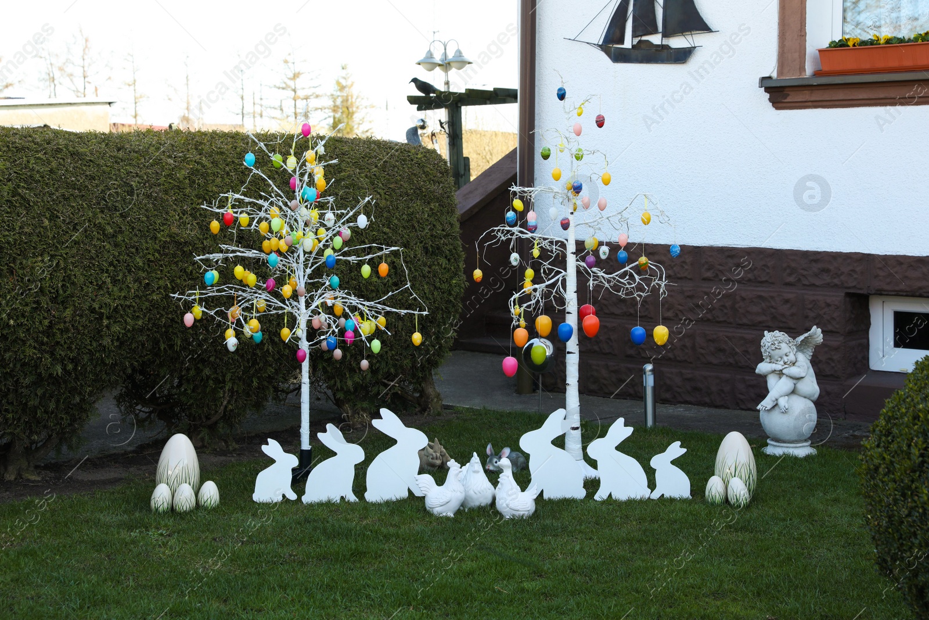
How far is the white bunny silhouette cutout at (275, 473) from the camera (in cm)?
492.2
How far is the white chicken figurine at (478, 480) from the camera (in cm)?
473.0
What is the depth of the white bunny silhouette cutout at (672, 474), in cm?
492.2
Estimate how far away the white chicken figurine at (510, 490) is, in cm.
459.4
